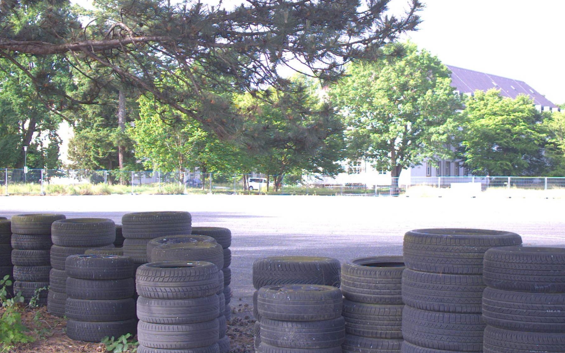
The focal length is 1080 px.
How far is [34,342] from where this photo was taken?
30.0 feet

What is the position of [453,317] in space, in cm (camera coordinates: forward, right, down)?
(648, 103, 84)

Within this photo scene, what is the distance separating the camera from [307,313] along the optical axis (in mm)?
6887

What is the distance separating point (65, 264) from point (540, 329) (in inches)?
247

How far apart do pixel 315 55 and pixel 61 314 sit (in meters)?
3.81

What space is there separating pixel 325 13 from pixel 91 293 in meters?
3.84

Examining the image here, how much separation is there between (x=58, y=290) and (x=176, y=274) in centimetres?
303

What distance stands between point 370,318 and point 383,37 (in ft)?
11.8

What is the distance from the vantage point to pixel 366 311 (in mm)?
7197

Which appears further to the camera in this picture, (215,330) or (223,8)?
(223,8)

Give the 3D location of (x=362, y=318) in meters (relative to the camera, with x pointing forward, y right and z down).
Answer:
(7.15, 0.53, 0.94)

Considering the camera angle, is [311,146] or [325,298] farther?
[311,146]

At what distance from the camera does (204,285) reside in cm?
792

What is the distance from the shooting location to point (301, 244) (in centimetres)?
2289

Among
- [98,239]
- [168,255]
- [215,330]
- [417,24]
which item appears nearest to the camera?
[215,330]

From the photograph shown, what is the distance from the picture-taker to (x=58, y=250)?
11.1 meters

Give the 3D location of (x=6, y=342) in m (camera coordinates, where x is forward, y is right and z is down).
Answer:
(9.06, -2.32, 1.39)

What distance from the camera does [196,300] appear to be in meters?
7.90

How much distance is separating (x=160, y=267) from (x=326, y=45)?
2.87 m

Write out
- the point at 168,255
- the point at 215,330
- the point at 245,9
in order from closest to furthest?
the point at 215,330 < the point at 168,255 < the point at 245,9

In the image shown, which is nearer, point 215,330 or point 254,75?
point 215,330

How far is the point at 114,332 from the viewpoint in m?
9.30

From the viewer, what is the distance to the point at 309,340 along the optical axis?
689 cm
